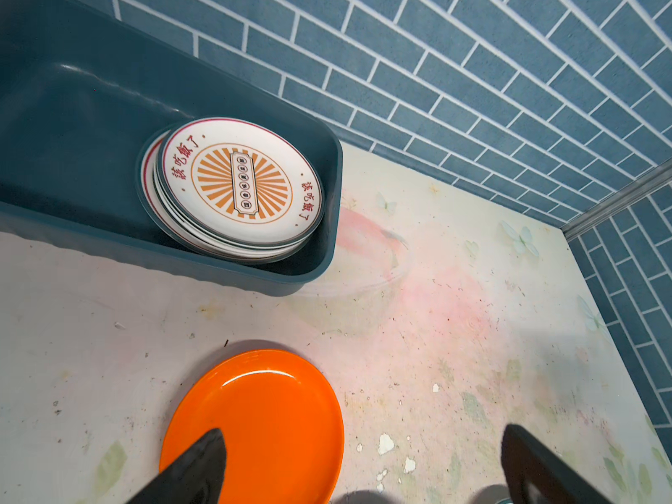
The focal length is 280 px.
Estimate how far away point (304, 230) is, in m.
0.337
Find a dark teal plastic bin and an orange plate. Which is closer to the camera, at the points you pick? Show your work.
Dark teal plastic bin: at (77, 86), depth ~ 32.8 cm
Orange plate: at (265, 396), depth ~ 27.2 cm
Comparison: 27.2 < 32.8
Closer: orange plate
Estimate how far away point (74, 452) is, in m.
0.206
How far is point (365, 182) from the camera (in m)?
0.492
